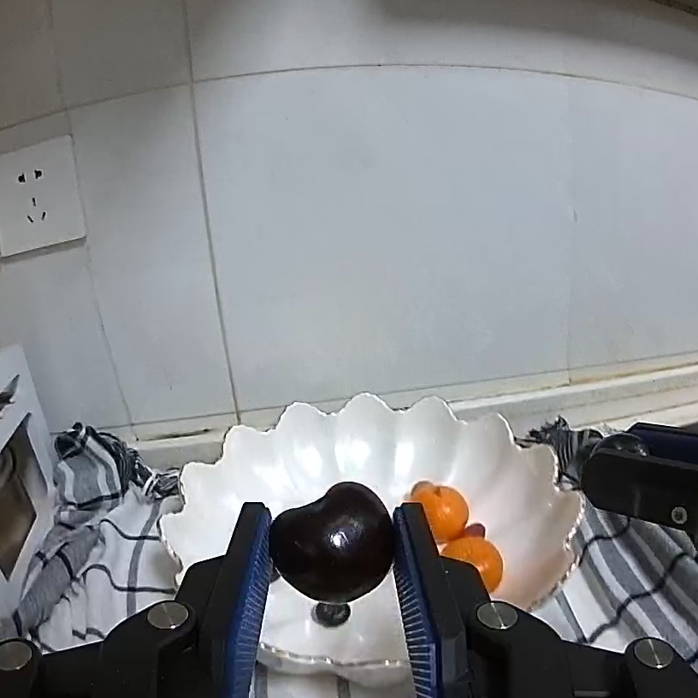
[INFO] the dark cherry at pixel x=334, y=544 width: 3cm
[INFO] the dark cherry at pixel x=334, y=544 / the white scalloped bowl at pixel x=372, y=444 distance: 36cm
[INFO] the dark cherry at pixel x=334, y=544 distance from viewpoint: 11cm
